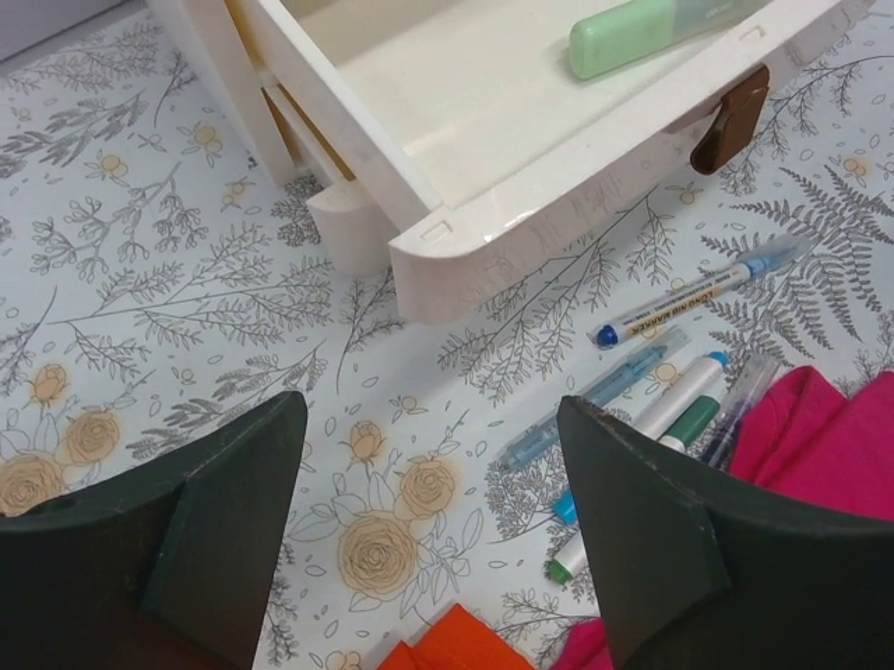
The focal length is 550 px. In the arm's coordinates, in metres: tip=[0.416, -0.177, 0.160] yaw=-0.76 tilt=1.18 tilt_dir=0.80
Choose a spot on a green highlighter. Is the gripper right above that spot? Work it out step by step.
Green highlighter: pixel (625, 34)
Spot straight below the gripper: (426, 456)
Error right in the picture ≈ 0.080 m
Error up in the picture ≈ 0.164 m
Picture right, in the arm's axes = (cos(yaw), sin(yaw)) = (cos(-0.76), sin(-0.76)) = (0.725, -0.689)
Picture up, in the arm's axes = (-sin(yaw), cos(yaw)) = (0.689, 0.725)
Move = error right × picture right + error up × picture up = 0.080 × (0.725, -0.689) + 0.164 × (0.689, 0.725) = (0.171, 0.064) m
Target = tip + move = (0.416, -0.177) + (0.171, 0.064) = (0.587, -0.113) m
Length of the move = √(0.171² + 0.064²) = 0.183 m
Lined up (within 0.02 m)? 0.183 ≥ 0.02, so no
